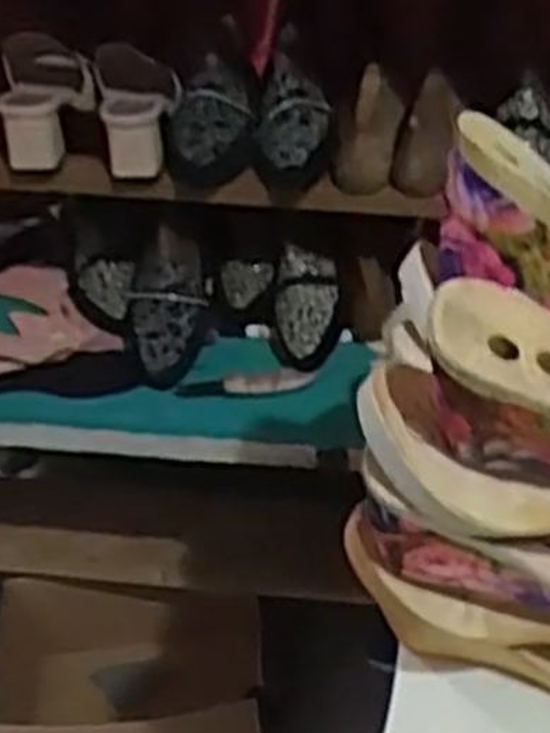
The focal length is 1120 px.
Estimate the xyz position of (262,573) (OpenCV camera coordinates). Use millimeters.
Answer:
(-19, 282, 1515)

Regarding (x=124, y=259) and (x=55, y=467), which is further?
(x=55, y=467)

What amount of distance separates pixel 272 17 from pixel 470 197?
633 millimetres

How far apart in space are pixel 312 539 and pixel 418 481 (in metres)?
0.943

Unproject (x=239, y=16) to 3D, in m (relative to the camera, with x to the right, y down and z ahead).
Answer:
(-0.030, -0.333, 1.181)

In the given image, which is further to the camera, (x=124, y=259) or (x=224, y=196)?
(x=124, y=259)

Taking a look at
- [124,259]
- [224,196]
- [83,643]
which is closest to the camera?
[224,196]

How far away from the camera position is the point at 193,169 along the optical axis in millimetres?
1115

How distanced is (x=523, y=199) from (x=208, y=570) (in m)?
1.013

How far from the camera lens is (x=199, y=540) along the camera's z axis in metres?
1.543

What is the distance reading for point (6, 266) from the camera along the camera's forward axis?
52.89 inches

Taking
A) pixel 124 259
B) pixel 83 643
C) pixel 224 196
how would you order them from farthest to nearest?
pixel 83 643 > pixel 124 259 > pixel 224 196

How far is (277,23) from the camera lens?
3.878 ft

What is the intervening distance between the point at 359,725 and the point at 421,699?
0.779 metres

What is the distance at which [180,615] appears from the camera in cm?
162.2

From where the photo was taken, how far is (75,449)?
3.945 feet

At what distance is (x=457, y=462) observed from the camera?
57.9 centimetres

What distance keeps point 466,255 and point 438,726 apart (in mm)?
298

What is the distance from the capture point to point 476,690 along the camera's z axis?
28.40 inches

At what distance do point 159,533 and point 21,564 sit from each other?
0.188 metres

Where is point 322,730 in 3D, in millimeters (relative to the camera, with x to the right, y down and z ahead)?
(61, 492, 1466)

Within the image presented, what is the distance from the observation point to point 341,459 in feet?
3.797
